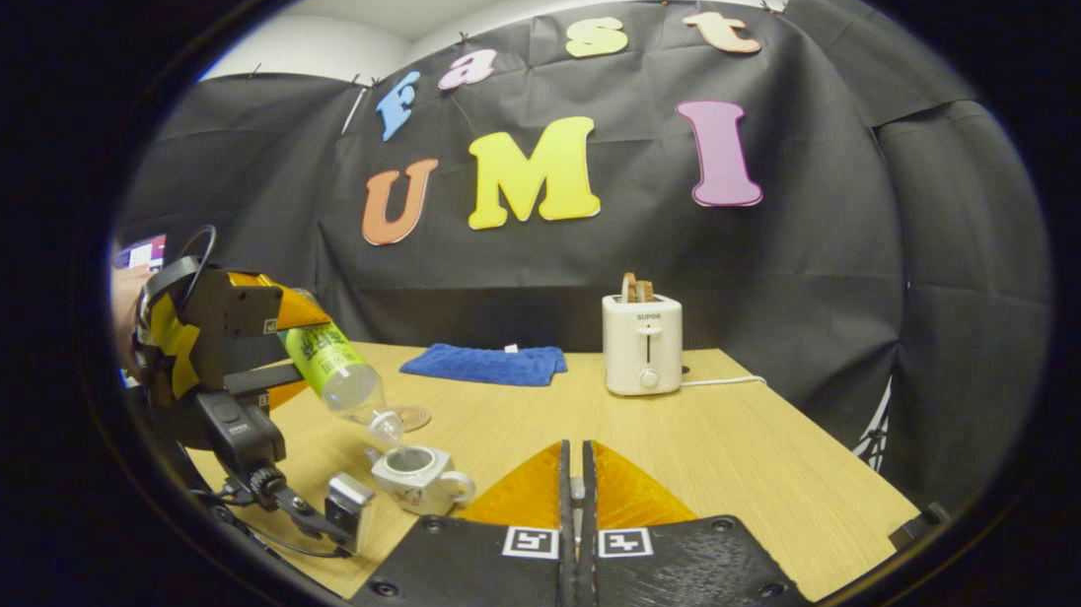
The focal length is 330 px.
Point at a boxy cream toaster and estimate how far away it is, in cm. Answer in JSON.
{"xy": [640, 323], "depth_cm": 49.1}
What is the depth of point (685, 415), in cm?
42.9
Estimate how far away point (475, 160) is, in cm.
79.9
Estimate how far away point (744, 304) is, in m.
0.674
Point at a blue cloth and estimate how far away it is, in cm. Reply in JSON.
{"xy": [526, 368], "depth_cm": 67.1}
